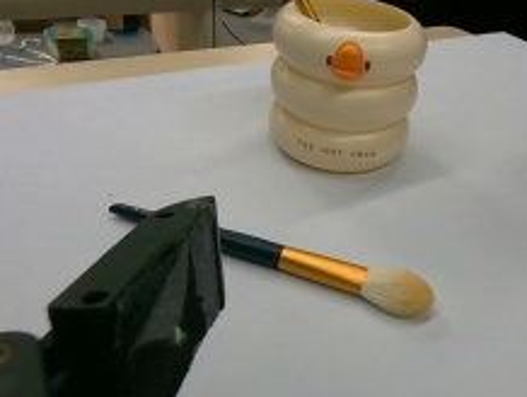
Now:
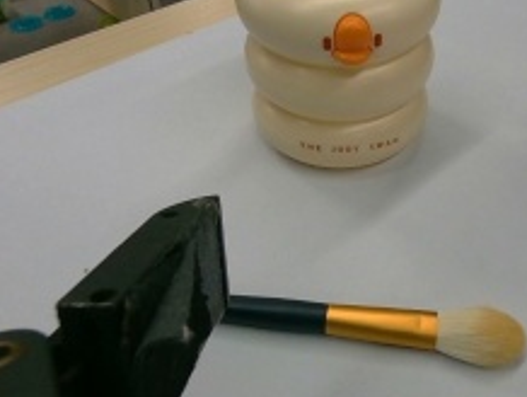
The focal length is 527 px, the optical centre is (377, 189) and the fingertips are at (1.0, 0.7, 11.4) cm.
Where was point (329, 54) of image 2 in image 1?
[330, 69]
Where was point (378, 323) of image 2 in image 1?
[320, 266]
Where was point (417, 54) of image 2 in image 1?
[402, 88]
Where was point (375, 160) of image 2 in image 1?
[356, 169]
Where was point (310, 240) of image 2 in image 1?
[287, 211]
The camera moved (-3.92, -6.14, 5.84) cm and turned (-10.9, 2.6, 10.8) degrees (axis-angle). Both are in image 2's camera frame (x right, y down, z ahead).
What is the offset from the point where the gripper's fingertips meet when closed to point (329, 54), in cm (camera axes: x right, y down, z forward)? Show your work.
In image 1: (330, 69)
Lens distortion: small
Without the rotation = (330, 69) rotated by (10.9, -2.6, -10.8) degrees = (269, -29)
Parallax in y = -29 - 54 = -83 px
Pixels from centre = -29 - 189 = -218 px
Depth = (focal length × move down - pixels from centre × move ahead) / parallax = (527 × (-6.14) - (-218) × 5.84) / (-83) = (-3235.78 - (-1273.12)) / (-83) = -1962.66 / (-83) = 23.6 cm
Right of the camera = (x - centre x) × depth / focal length = (329 - 377) × 23.6 / 527 = -2.1 cm
Down from the camera = (y - centre y) × depth / focal length = (54 - 189) × 23.6 / 527 = -6.0 cm
Offset = (right, down, depth) - fingertips = (-2.1, -6.0, 23.6) - (1.0, 0.7, 11.4) = (-3.1, -6.7, 12.2) cm
Is that point where the fingertips would close? no
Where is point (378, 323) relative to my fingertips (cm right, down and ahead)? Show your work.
In image 1: (320, 266)
Lens distortion: small
Without the rotation = (320, 266) rotated by (10.9, -2.6, -10.8) degrees = (303, 177)
Parallax in y = 177 - 323 = -146 px
Pixels from centre = 177 - 189 = -12 px
Depth = (focal length × move down - pixels from centre × move ahead) / parallax = (527 × (-6.14) - (-12) × 5.84) / (-146) = (-3235.78 - (-70.08)) / (-146) = -3165.7 / (-146) = 21.7 cm
Right of the camera = (x - centre x) × depth / focal length = (378 - 377) × 21.7 / 527 = 0.0 cm
Down from the camera = (y - centre y) × depth / focal length = (323 - 189) × 21.7 / 527 = 5.5 cm
Offset = (right, down, depth) - fingertips = (0.0, 5.5, 21.7) - (1.0, 0.7, 11.4) = (-1.0, 4.8, 10.3) cm
Is that point where the fingertips would close? no
